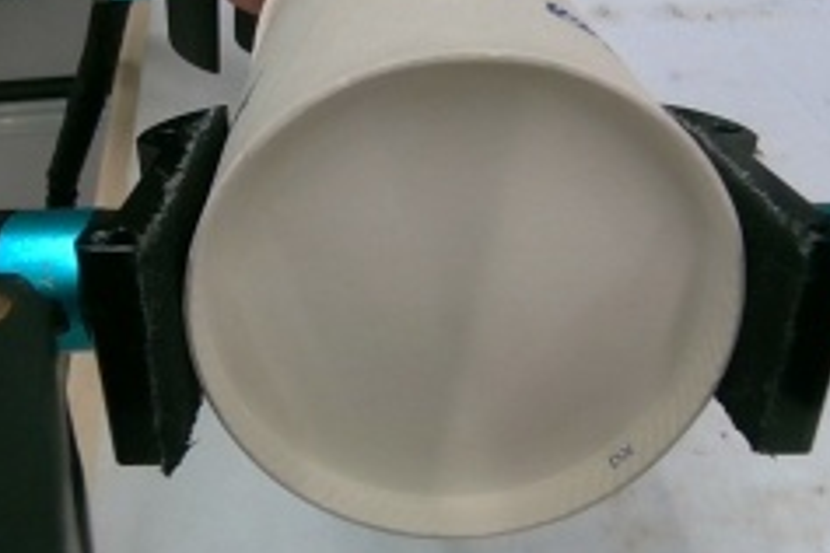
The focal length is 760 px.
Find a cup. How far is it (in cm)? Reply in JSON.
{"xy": [467, 260], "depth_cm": 7.4}
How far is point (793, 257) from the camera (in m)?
0.074
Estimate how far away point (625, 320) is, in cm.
7.8
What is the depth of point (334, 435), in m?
0.082
